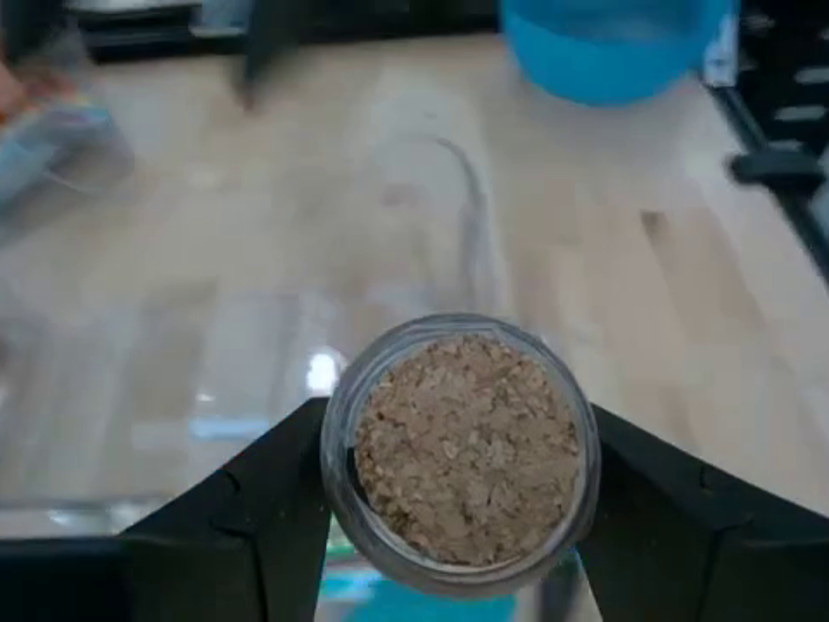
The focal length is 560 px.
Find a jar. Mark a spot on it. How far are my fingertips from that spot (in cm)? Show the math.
Where the fingertips would meet: at (438, 414), depth ~ 11.0 cm
Jar: at (448, 579), depth ~ 6.8 cm
Forward = object depth - fingertip depth = 6.8 - 11.0 = -4.2 cm
Right of the fingertips ~ -0.3 cm
Down from the fingertips ~ 1.3 cm
Total distance = sqrt(forward**2 + right**2 + down**2) = sqrt((-4.2)**2 + (-0.3)**2 + 1.3**2) = 4.4 cm
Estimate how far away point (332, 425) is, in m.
0.078
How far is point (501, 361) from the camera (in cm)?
7.7
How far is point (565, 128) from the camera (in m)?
0.429
